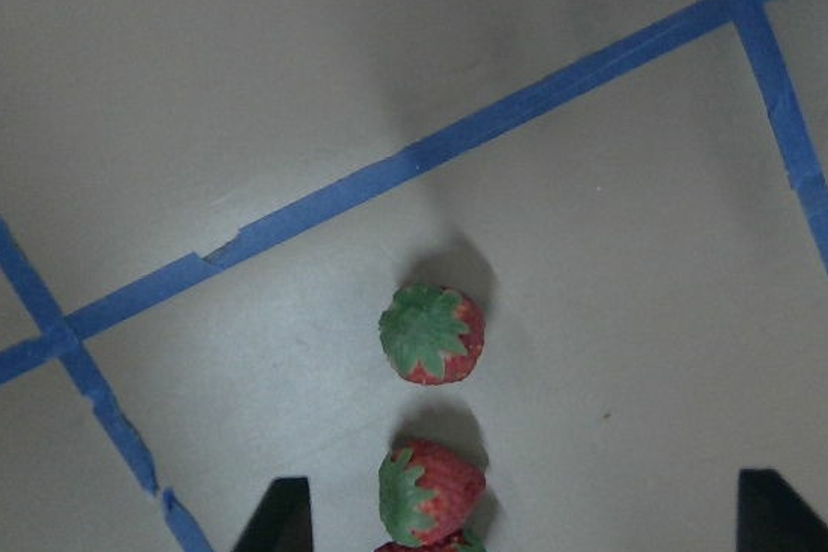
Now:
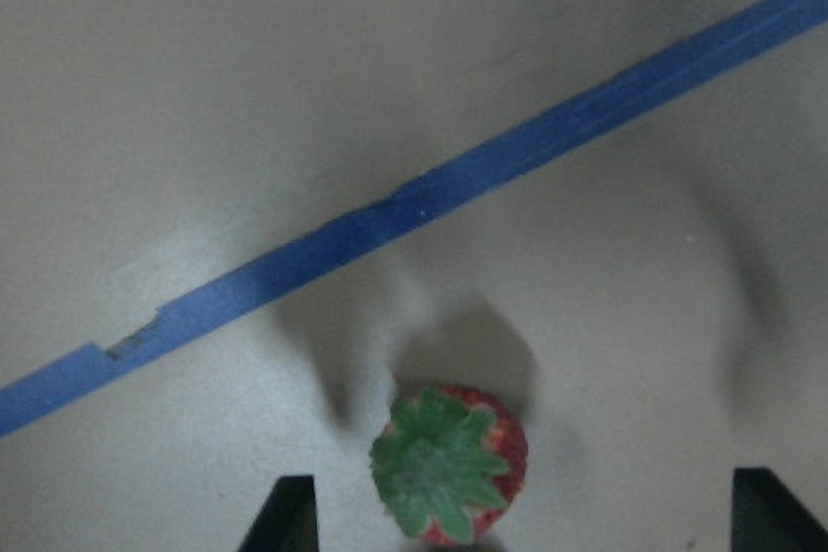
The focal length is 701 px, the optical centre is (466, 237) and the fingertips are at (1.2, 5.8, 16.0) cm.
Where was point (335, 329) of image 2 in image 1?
[357, 246]
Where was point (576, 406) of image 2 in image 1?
[523, 308]
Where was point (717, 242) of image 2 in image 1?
[617, 192]
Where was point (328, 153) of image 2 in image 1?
[356, 125]
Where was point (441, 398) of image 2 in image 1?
[425, 285]
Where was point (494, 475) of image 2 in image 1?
[459, 333]
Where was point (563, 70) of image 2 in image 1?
[510, 74]
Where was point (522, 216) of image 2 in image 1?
[484, 172]
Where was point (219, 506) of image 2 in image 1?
[272, 372]
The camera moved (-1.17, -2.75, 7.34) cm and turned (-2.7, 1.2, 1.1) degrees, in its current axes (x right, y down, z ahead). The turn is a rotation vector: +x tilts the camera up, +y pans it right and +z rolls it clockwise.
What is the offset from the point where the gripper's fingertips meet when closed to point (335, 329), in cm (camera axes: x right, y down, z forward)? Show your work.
Same point in image 1: (357, 246)
Lens distortion: small
Corrected for the turn = (357, 246) rotated by (2.7, -1.2, -1.1) degrees = (342, 215)
Parallax in y = 215 - 329 = -114 px
Pixels from centre = 215 - 237 = -22 px
Depth = (focal length * move down - pixels from centre * move ahead) / parallax = (701 * (-2.75) - (-22) * 7.34) / (-114) = (-1927.75 - (-161.48)) / (-114) = -1766.27 / (-114) = 15.5 cm
Right of the camera = (x - centre x) * depth / focal length = (335 - 466) * 15.5 / 701 = -2.9 cm
Down from the camera = (y - centre y) * depth / focal length = (329 - 237) * 15.5 / 701 = 2.0 cm
Offset = (right, down, depth) - fingertips = (-2.9, 2.0, 15.5) - (1.2, 5.8, 16.0) = (-4.1, -3.8, -0.5) cm
Is that point where the fingertips would close? no
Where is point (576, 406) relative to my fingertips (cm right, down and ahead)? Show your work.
Same point in image 1: (523, 308)
Lens distortion: small
Corrected for the turn = (523, 308) rotated by (2.7, -1.2, -1.1) degrees = (509, 274)
Parallax in y = 274 - 406 = -132 px
Pixels from centre = 274 - 237 = 37 px
Depth = (focal length * move down - pixels from centre * move ahead) / parallax = (701 * (-2.75) - 37 * 7.34) / (-132) = (-1927.75 - 271.58) / (-132) = -2199.33 / (-132) = 16.7 cm
Right of the camera = (x - centre x) * depth / focal length = (576 - 466) * 16.7 / 701 = 2.6 cm
Down from the camera = (y - centre y) * depth / focal length = (406 - 237) * 16.7 / 701 = 4.0 cm
Offset = (right, down, depth) - fingertips = (2.6, 4.0, 16.7) - (1.2, 5.8, 16.0) = (1.4, -1.8, 0.7) cm
Is that point where the fingertips would close? maybe
